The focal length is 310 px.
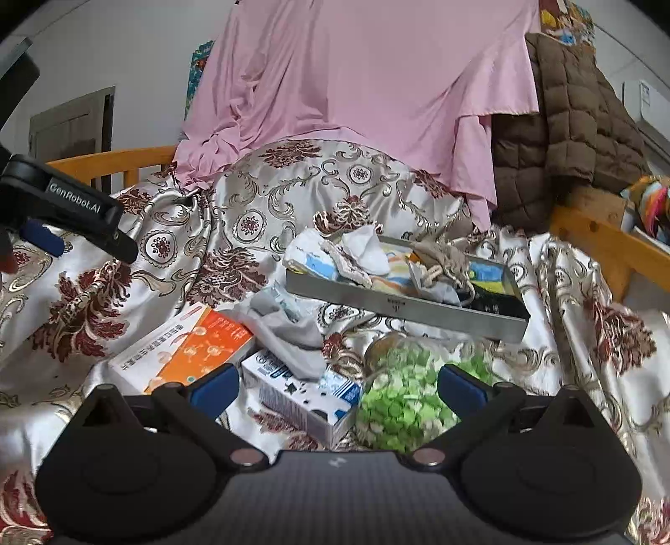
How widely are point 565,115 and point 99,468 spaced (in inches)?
35.35

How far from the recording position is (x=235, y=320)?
11.74 inches

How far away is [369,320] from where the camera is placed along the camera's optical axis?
1.368 feet

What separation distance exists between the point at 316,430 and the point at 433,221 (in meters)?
0.553

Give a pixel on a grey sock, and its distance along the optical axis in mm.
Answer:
[289,331], 287 mm

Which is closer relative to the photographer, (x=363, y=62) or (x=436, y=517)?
(x=436, y=517)

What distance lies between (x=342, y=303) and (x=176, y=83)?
1.316 meters

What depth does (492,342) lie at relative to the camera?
37.6 cm

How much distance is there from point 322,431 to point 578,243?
674 mm

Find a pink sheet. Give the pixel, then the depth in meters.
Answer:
(356, 84), 0.926 meters

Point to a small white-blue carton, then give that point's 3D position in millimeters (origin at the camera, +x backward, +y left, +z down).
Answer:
[302,394], at (-255, 31, 87)

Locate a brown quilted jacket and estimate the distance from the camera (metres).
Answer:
[565, 134], 0.523 metres

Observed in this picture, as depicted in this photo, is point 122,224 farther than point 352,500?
Yes

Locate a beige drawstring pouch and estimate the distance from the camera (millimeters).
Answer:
[444, 256], 419 millimeters

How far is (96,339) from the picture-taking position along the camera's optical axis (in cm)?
25.2

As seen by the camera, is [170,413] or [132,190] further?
[132,190]

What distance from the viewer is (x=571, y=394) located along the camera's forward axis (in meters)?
0.072

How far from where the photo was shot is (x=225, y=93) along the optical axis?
97.2 centimetres

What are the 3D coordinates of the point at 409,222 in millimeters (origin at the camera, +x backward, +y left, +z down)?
(-650, -153, -150)

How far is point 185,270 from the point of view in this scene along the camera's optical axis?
1.342 feet

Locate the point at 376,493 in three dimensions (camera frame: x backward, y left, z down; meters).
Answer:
(-0.045, -0.006, 0.035)

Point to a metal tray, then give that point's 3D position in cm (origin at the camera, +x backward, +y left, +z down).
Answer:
[402,308], at (-40.4, -8.3, 2.2)

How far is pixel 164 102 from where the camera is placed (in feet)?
3.424
